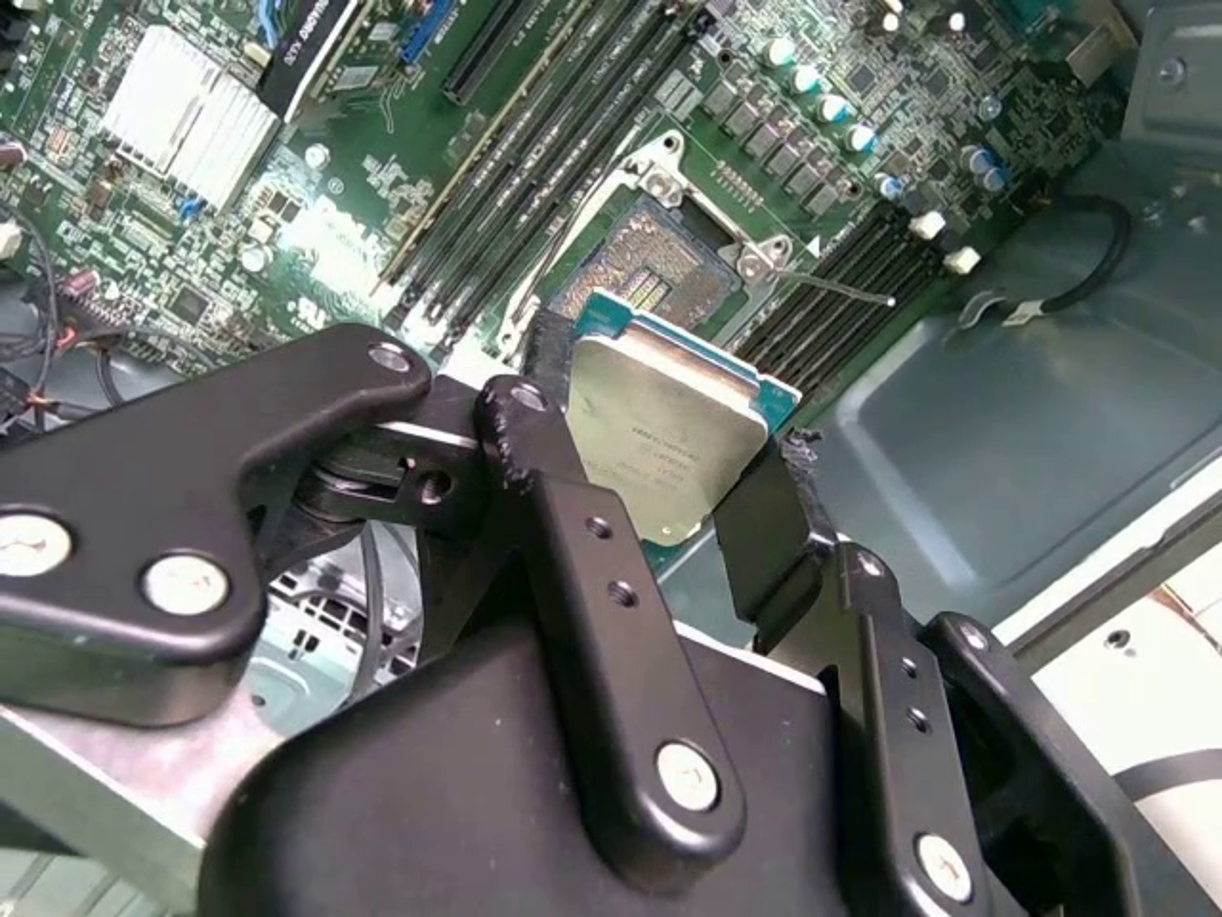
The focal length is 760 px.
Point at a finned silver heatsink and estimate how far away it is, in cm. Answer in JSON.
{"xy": [184, 119], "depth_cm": 24.9}
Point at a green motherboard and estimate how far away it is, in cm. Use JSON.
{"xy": [249, 176], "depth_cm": 26.3}
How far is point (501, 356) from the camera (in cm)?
30.0
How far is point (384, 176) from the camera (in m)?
0.267
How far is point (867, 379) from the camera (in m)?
0.307
